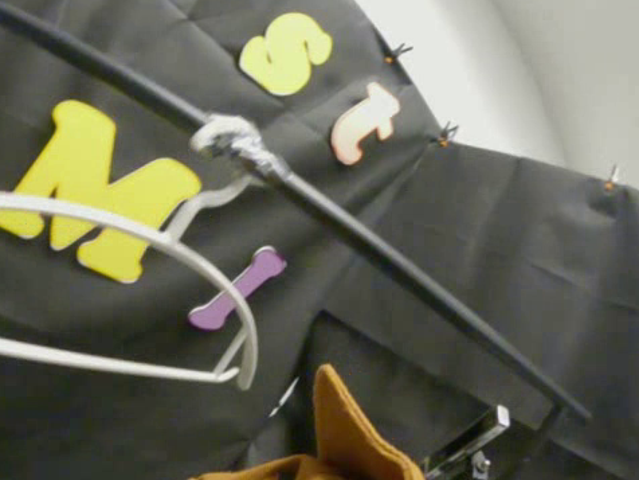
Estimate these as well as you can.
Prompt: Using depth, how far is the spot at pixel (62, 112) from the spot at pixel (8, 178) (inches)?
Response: Approx. 5.9 inches.

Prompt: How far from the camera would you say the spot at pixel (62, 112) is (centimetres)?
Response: Approx. 59.8 centimetres.

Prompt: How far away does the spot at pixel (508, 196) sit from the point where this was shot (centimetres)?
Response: Approx. 91.3 centimetres.

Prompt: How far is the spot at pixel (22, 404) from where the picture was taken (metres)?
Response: Approx. 0.634 metres.

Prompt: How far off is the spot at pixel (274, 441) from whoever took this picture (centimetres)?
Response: Approx. 100.0 centimetres.

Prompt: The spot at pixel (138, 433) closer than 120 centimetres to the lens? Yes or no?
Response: Yes.

